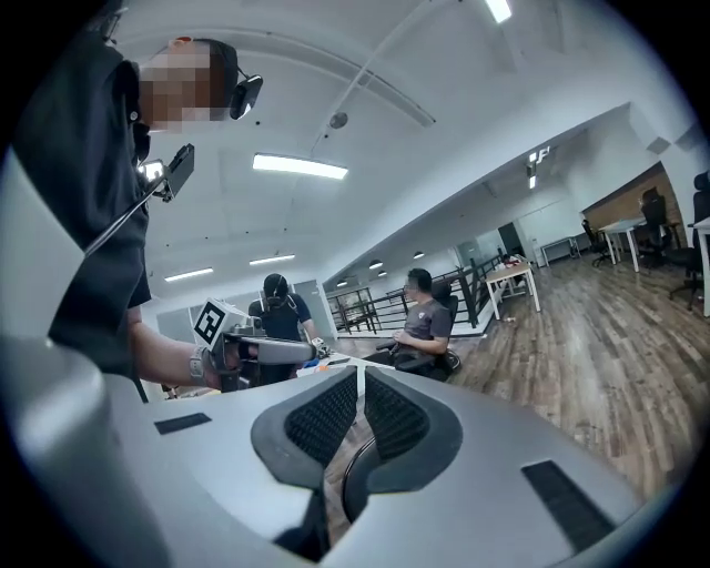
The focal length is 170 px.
Query: Please estimate how far the point at [386, 226] lies from the point at [288, 221]. (in meters) Format: JSON
Result: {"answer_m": 2.5}
Query: Please estimate how far the point at [272, 162] lies from the point at [291, 211]. (in meters) Format: JSON
Result: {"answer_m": 2.3}
Query: Please estimate how far the point at [269, 211] lies from the point at [422, 149]. (in meters) Format: JSON
Result: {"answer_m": 3.3}
Query: Is the point at [386, 226] less than 8.1 m away from where the picture was taken? Format: JSON
Result: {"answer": true}
Query: Which is the far one, the point at [272, 162] or the point at [288, 221]? Format: JSON
Result: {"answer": "point at [288, 221]"}
Query: Give the depth of the point at [291, 211] relative to the camera. (in meters) Format: JSON
Result: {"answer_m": 3.6}
